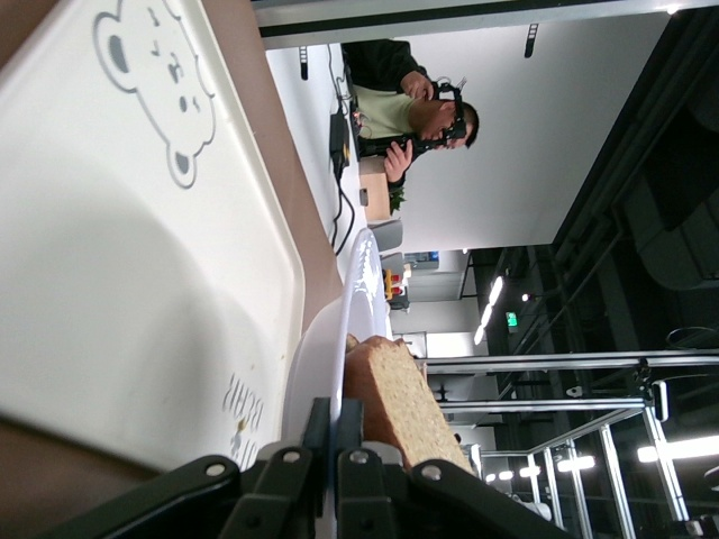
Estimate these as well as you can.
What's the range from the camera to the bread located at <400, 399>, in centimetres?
I'd say 18.7 cm.
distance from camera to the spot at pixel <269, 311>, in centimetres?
About 42.6 cm from the camera.
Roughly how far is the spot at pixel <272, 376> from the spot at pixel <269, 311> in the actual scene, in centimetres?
Around 6.3 cm.
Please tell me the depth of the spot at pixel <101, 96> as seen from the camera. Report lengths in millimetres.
Its depth is about 198 mm.
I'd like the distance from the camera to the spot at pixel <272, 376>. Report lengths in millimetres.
It's 423 mm away.
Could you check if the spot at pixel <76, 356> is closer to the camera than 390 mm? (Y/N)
Y
